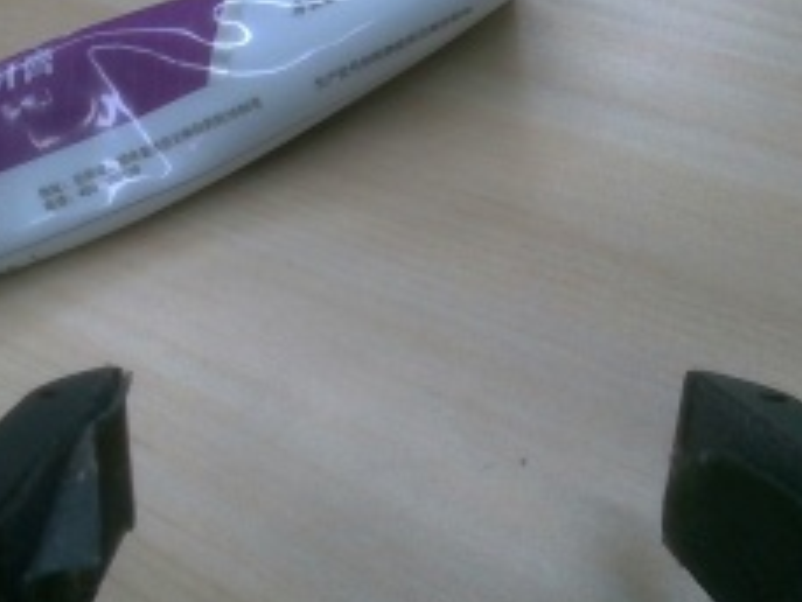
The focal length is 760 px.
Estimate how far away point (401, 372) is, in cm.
13.6
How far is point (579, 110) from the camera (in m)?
0.158
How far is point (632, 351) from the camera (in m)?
0.131
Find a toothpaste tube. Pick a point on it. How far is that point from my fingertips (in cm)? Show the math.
Where the fingertips would meet: pixel (388, 404), depth ≈ 11.2 cm
Toothpaste tube: pixel (78, 134), depth ≈ 14.4 cm
Ahead = object depth - fingertip depth = 14.4 - 11.2 = 3.2 cm
Right of the fingertips ≈ -5.6 cm
Down from the fingertips ≈ -4.9 cm
Distance = sqrt(ahead^2 + right^2 + down^2) = sqrt(3.2^2 + (-5.6)^2 + (-4.9)^2) = 8.1 cm
